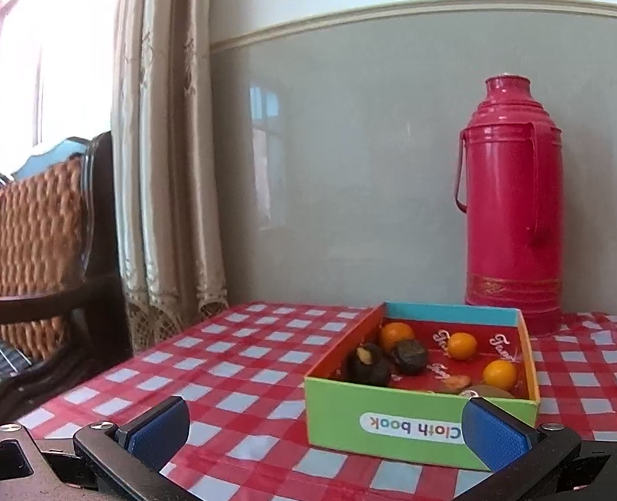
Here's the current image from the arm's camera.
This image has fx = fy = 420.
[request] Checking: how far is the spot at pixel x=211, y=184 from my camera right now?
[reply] Roughly 762 millimeters from the viewpoint.
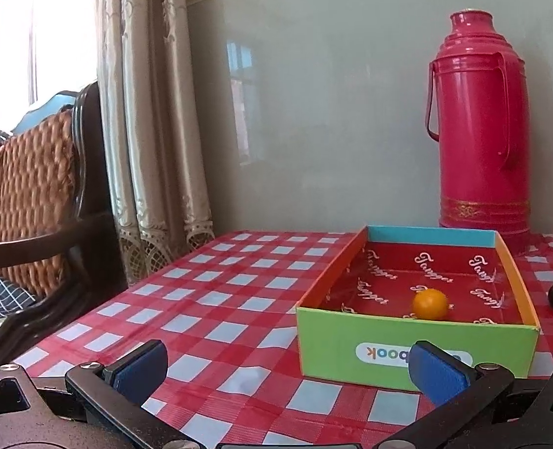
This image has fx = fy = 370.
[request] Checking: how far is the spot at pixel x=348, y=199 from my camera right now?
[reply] Roughly 668 millimeters from the viewpoint.
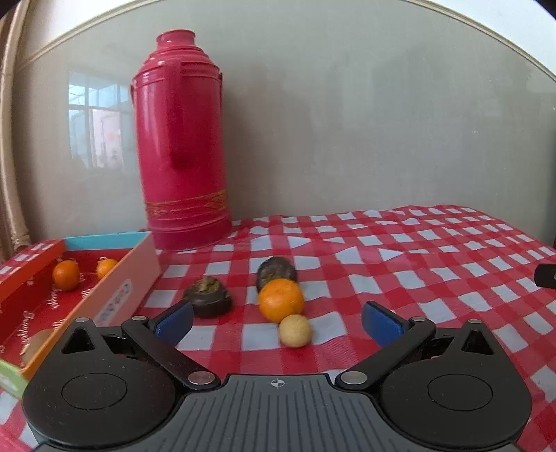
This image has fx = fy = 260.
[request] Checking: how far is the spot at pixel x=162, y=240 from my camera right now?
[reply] Roughly 368 millimeters from the viewpoint.
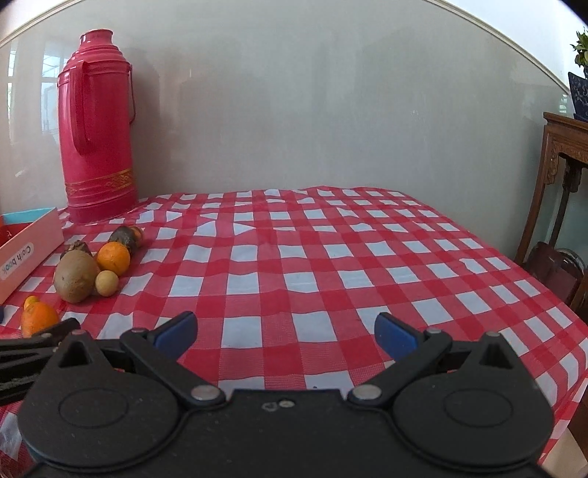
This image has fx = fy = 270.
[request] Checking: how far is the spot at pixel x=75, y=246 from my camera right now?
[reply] Roughly 256 millimeters from the viewpoint.
